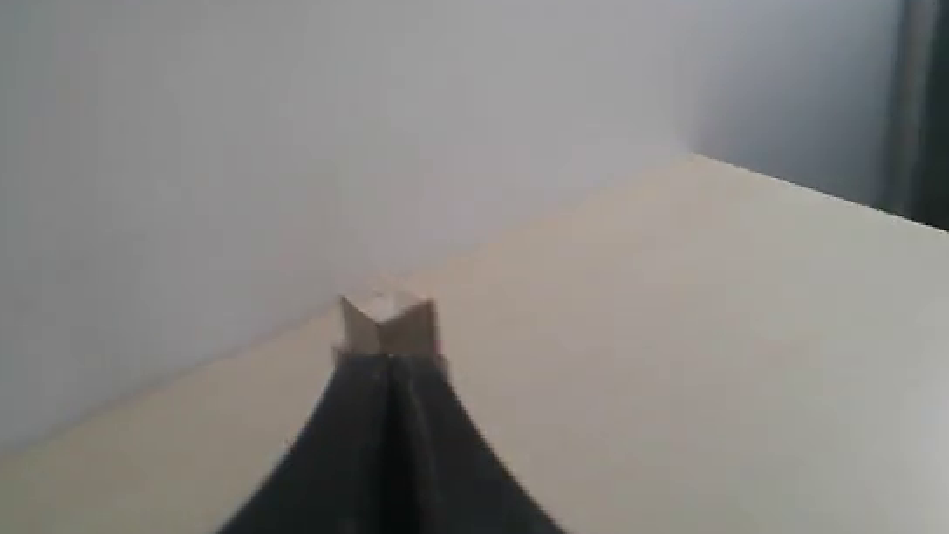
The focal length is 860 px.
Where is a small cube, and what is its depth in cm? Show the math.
Pixel: (388, 323)
Endpoints: (343, 326), (437, 329)
Span in the image = √((437 - 343)² + (329 - 326)²) = 94 px
Physical span ≈ 5.3 cm
Depth = focal length × physical span / span in the image = 860 × 5.3 / 94 = 48.5 cm
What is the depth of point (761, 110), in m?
1.27
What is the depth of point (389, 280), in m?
0.94
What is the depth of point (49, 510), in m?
0.68
